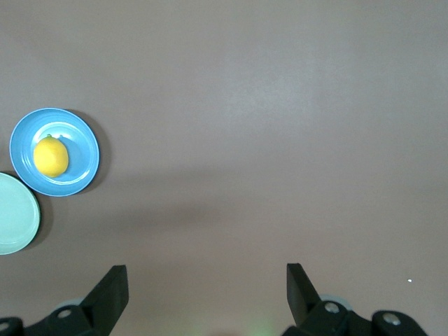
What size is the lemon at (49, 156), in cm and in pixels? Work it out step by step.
Actual span ~ 7.6 cm
Edges: (37, 144), (64, 171)
Span in the image = sqrt((64 - 37)**2 + (171 - 144)**2) = 38 px
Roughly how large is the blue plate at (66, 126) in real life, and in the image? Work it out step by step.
Actual span ~ 19.9 cm
Edges: (21, 119), (87, 184)
Span in the image = sqrt((87 - 21)**2 + (184 - 119)**2) = 93 px
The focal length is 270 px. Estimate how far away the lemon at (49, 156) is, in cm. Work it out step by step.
Distance from the camera = focal length * actual span / span in the image = 270 * 7.6 / 38 = 54.0 cm
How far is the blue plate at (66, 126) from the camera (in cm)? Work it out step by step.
Distance from the camera = focal length * actual span / span in the image = 270 * 19.9 / 93 = 57.8 cm
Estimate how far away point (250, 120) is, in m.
0.604
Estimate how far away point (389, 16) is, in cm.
56.9
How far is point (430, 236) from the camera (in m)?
0.639
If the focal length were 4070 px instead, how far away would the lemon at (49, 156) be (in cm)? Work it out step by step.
Distance from the camera = focal length * actual span / span in the image = 4070 * 7.6 / 38 = 814.0 cm
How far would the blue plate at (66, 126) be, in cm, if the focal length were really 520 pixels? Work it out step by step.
Distance from the camera = focal length * actual span / span in the image = 520 * 19.9 / 93 = 111.3 cm
